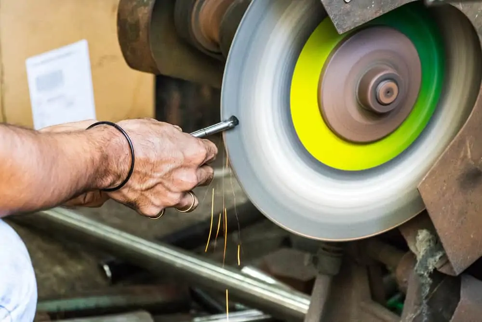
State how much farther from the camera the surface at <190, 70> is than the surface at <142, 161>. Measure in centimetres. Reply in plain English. Around 27.7 cm deeper.
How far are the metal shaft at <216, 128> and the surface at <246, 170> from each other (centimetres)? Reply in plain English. About 6.0 cm.
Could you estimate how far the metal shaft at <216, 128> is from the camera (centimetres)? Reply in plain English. Close to 91.7 cm.
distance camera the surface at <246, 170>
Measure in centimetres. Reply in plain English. Approximately 93.9 cm.
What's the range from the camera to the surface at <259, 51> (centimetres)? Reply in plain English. Close to 91.8 cm.
